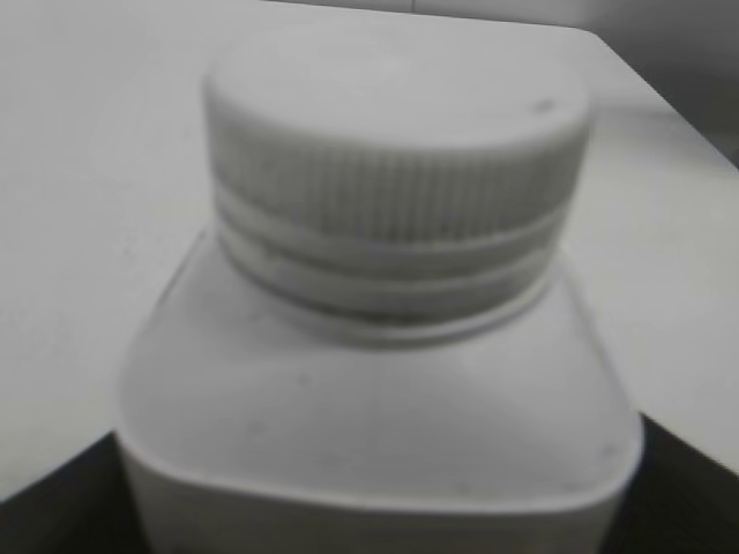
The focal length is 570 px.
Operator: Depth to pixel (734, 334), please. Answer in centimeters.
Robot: 22 cm.
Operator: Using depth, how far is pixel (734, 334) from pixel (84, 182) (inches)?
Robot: 12 in.
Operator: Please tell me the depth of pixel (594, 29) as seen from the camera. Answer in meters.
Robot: 0.60 m.
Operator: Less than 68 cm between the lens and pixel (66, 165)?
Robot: Yes.
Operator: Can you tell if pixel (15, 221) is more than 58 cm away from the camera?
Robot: No.
